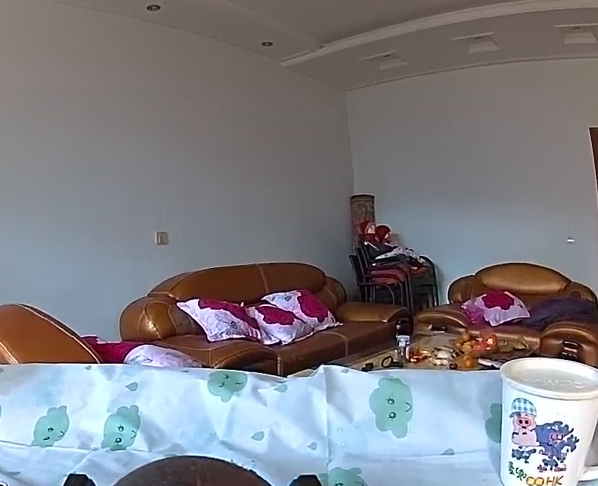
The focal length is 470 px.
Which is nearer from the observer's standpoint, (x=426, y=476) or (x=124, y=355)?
(x=426, y=476)

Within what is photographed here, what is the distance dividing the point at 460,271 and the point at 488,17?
7.760ft

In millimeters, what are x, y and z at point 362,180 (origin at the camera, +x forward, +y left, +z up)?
(5084, -705, 700)

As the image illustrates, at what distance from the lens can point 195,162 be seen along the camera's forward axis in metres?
3.46

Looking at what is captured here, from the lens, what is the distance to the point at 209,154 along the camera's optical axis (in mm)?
3576

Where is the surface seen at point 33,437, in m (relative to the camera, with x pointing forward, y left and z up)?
(0.425, 0.294, -0.209)

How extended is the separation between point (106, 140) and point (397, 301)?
2.77 meters

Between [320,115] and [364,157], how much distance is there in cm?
66.7

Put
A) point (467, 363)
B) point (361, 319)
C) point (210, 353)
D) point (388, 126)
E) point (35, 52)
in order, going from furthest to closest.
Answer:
point (388, 126) → point (361, 319) → point (35, 52) → point (210, 353) → point (467, 363)

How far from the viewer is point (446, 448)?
397 mm

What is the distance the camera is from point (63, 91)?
266.7cm

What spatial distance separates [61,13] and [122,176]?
1.30 m

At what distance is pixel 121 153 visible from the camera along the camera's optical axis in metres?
2.97

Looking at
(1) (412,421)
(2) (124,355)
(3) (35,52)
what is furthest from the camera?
(3) (35,52)

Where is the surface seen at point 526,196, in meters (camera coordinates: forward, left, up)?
(3.992, -2.125, 0.548)

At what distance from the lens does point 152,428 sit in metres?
0.43

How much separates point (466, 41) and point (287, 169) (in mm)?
2109

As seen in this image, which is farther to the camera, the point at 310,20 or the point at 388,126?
the point at 388,126

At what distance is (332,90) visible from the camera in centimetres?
503.7

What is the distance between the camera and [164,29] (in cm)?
335.9

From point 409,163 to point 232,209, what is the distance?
2.06 meters

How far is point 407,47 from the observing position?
401.9cm

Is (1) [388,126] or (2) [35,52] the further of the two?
(1) [388,126]
